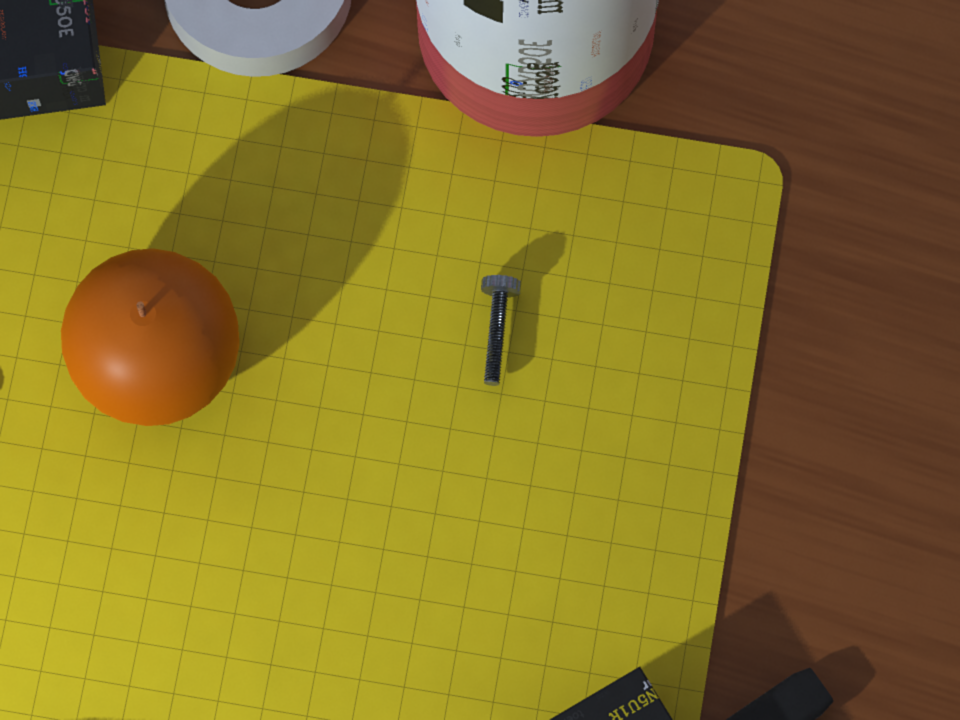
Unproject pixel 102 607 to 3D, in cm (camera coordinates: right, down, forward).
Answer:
(-13.4, 8.8, 127.8)

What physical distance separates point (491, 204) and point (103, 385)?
0.16 metres

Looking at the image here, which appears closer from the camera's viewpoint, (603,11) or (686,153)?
(603,11)

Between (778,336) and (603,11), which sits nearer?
(603,11)

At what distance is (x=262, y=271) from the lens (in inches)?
51.70

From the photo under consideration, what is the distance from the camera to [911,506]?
1.29 metres

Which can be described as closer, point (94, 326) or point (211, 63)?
point (94, 326)

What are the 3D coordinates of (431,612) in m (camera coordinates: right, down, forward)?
(-0.017, 0.089, 1.278)

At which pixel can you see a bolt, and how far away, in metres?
(497, 321), 1.298 metres

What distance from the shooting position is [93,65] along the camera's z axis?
4.248ft

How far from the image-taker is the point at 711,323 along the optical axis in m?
1.31

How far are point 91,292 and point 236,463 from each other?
0.09m

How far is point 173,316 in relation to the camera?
4.098 ft

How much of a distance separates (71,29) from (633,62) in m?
0.20

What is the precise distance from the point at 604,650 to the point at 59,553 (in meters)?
0.20

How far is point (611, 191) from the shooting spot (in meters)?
1.32

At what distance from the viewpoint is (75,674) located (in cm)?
127.2

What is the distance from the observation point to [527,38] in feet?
4.04
